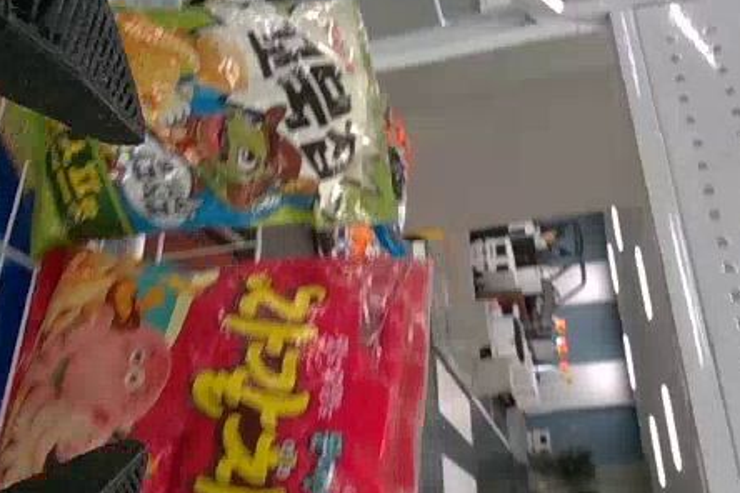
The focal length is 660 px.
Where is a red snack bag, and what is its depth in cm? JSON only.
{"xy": [267, 380], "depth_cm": 31.1}
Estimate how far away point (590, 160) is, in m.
2.111
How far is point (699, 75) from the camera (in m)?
0.384
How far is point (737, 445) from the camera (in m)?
0.311
